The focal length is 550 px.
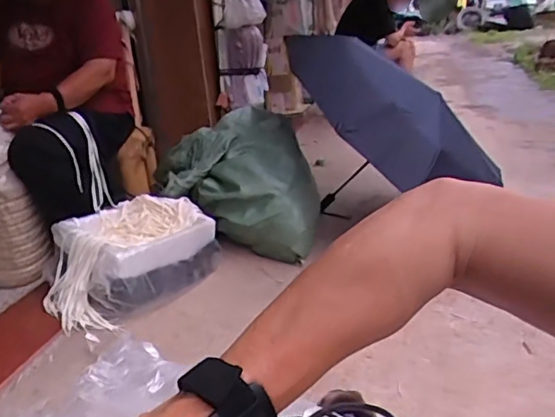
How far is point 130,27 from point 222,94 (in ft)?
1.364

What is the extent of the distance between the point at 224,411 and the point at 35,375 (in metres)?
0.979

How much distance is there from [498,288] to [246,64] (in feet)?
6.208

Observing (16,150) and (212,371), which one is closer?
(212,371)

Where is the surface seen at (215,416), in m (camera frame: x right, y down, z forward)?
(-0.031, 0.105, 0.277)

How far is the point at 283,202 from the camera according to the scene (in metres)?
1.574

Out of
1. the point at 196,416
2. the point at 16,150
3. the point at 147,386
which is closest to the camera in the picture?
the point at 196,416

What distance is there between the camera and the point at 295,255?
1.587 meters

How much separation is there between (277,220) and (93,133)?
0.561 metres

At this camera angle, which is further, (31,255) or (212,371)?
(31,255)

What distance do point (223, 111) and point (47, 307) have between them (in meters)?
1.049

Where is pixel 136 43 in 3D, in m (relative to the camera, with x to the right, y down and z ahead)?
(-0.469, -0.550, 1.838)

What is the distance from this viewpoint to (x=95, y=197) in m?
1.498

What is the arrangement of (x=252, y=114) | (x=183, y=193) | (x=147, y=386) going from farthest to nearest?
1. (x=252, y=114)
2. (x=183, y=193)
3. (x=147, y=386)

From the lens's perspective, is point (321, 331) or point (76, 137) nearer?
point (321, 331)

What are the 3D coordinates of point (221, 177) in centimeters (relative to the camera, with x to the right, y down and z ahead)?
(-16.3, -9.0, 160.5)

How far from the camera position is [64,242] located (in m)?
1.351

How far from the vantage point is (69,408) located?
0.999 m

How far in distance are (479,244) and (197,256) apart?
120.6cm

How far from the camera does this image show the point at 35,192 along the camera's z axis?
1.505 meters

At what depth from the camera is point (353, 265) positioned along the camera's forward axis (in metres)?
0.312

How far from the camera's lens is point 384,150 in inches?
61.29

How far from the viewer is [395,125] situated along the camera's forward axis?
1544mm
